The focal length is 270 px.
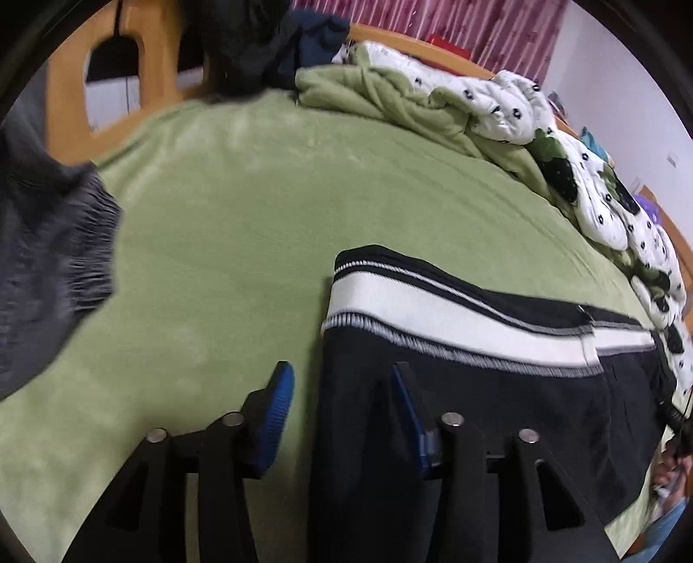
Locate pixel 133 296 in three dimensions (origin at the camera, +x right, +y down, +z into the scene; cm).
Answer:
(-15.3, -0.4, 15.2)

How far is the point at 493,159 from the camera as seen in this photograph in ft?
1.659

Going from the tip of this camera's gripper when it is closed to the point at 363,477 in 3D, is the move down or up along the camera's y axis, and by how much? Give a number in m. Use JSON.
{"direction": "down", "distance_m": 0.035}

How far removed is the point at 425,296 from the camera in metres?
0.159

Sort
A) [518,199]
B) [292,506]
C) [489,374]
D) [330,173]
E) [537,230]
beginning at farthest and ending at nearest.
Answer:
[518,199] > [537,230] > [330,173] > [489,374] > [292,506]

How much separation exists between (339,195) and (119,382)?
26.2 centimetres

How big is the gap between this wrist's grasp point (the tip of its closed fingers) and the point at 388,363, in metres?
0.025

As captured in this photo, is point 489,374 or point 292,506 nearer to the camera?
point 292,506

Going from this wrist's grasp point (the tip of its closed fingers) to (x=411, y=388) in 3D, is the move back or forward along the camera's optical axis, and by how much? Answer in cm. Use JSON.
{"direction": "back", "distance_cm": 3.6}

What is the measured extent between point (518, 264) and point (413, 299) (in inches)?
8.62

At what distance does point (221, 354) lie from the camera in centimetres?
14.7

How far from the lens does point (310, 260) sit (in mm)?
206

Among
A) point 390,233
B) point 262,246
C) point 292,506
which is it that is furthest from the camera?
point 390,233

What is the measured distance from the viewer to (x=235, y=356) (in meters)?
0.149

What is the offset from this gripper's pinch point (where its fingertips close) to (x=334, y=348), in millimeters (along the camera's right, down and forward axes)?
(-4, -11, 2)

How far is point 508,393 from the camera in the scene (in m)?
0.150

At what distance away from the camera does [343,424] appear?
103 millimetres

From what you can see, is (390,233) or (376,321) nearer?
(376,321)

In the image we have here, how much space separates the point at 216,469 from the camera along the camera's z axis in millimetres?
50

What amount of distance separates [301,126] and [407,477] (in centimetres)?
49.3

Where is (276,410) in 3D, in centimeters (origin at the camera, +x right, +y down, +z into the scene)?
(-2.3, 3.7, 8.4)

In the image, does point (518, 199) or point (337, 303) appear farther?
point (518, 199)

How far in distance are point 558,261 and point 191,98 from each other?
794 millimetres

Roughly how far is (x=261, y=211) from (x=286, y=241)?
0.046 metres

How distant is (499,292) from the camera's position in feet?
0.758

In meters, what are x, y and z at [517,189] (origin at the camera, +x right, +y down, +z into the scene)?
(0.400, -0.256, 0.471)

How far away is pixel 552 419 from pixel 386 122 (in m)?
0.609
